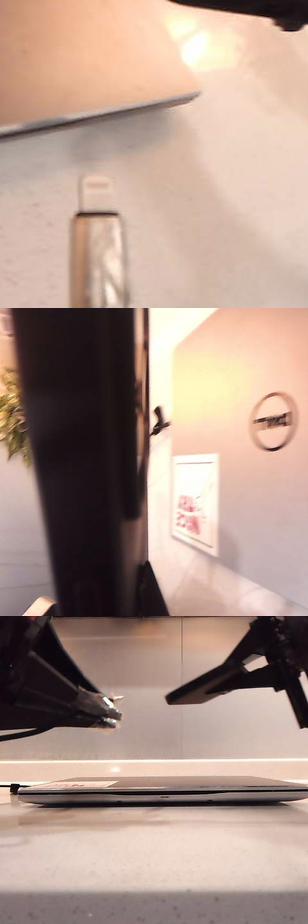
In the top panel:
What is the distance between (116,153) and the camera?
0.261m

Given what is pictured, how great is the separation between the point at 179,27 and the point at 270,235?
17.0 centimetres

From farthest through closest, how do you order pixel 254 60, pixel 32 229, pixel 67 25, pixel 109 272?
pixel 254 60 > pixel 67 25 > pixel 32 229 > pixel 109 272

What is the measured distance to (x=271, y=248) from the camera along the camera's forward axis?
0.315 m

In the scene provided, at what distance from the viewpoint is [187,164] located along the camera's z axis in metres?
0.300

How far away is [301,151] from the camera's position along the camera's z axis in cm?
41.6

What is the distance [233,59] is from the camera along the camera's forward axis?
412 mm

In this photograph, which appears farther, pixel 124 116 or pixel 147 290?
pixel 124 116

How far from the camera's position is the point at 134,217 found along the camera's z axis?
24.7 cm

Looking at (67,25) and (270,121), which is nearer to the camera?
(67,25)

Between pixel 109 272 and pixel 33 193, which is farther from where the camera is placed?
pixel 33 193

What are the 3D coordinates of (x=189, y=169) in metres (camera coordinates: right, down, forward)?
(0.022, 0.010, 0.298)

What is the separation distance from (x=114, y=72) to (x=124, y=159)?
0.046 metres

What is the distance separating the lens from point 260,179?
349 millimetres

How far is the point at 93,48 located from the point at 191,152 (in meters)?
0.094

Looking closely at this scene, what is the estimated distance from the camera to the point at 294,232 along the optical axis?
34.5 cm

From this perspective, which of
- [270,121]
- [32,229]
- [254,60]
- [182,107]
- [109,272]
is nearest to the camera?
[109,272]

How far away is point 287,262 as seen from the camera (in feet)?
1.051

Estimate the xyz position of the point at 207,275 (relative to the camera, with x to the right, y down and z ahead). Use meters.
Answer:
(0.029, 0.066, 0.263)

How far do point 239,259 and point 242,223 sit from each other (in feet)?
0.089

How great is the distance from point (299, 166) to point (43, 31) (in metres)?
0.248

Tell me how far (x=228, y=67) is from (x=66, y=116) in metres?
0.213

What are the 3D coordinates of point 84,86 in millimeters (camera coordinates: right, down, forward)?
(-33, -32, 237)
